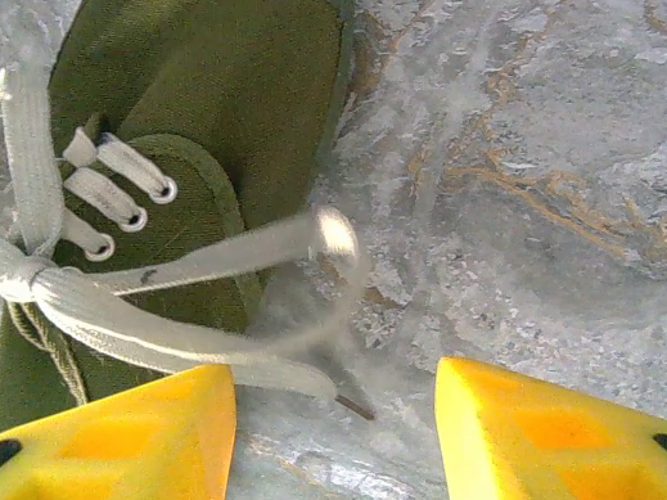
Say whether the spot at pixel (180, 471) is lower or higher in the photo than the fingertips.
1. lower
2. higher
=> 1. lower
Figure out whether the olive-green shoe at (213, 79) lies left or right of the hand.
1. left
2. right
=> 1. left
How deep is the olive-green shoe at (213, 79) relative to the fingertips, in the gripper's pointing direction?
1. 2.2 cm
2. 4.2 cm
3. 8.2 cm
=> 3. 8.2 cm
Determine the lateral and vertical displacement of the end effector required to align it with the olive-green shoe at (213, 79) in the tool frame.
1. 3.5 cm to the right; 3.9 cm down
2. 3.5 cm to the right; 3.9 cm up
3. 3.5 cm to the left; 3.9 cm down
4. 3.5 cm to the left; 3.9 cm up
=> 4. 3.5 cm to the left; 3.9 cm up
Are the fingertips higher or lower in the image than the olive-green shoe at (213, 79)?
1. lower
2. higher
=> 1. lower
